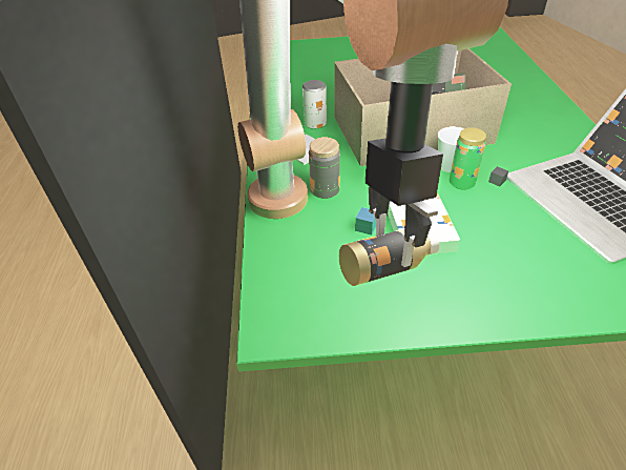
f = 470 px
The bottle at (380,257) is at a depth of 22.4 inches.
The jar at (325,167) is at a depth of 41.9 inches.
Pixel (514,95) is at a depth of 57.7 inches.
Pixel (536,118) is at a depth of 53.7 inches.
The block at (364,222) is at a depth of 40.1 inches.
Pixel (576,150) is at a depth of 47.6 inches.
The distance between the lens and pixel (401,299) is 35.6 inches.
